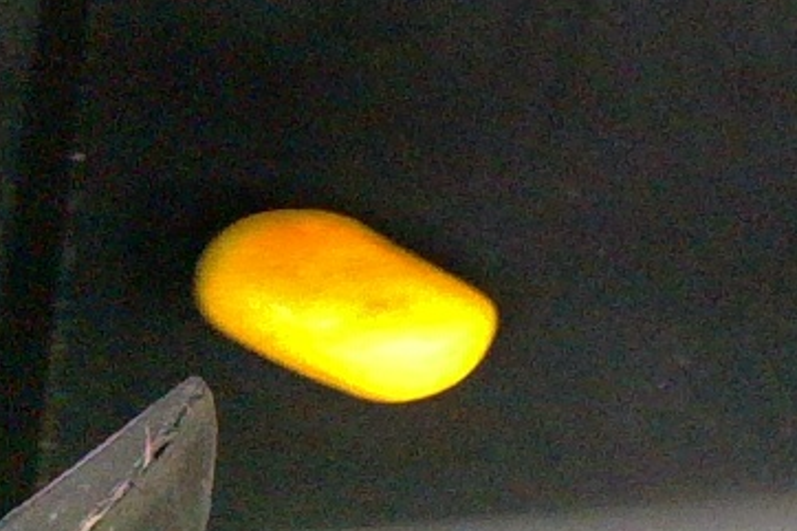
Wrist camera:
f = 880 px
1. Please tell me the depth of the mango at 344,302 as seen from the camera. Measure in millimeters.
332 mm
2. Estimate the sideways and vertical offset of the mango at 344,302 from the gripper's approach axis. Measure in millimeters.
Left: 69 mm; down: 124 mm
